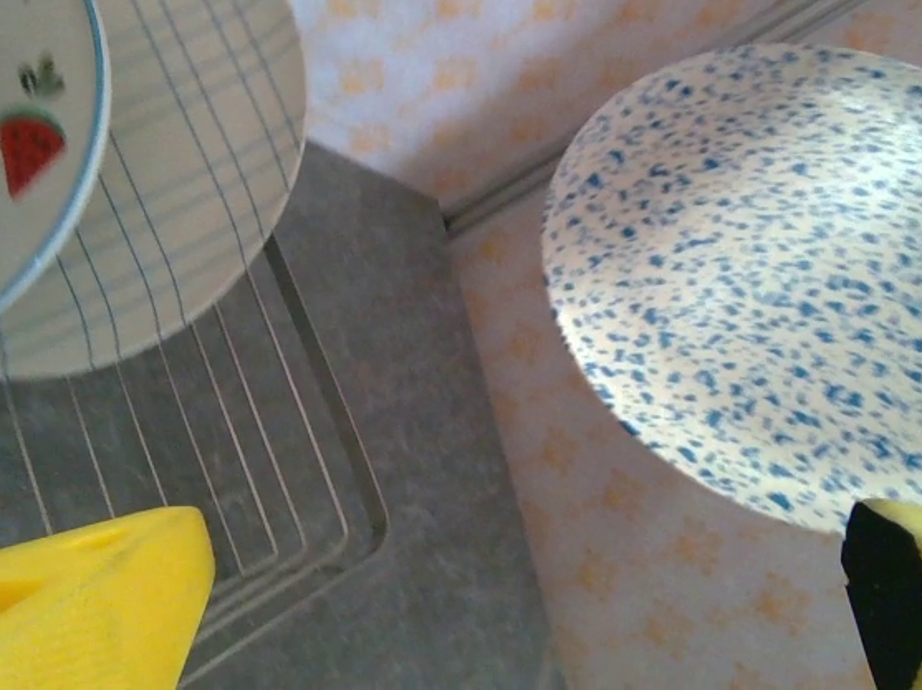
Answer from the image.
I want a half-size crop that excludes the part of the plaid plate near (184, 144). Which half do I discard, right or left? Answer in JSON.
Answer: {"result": "left"}
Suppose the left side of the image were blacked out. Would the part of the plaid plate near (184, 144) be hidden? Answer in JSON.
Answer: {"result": "yes"}
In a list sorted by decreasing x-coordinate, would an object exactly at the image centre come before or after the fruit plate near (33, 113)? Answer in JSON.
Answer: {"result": "before"}
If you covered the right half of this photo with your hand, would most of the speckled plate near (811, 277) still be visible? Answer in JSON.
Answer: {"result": "no"}
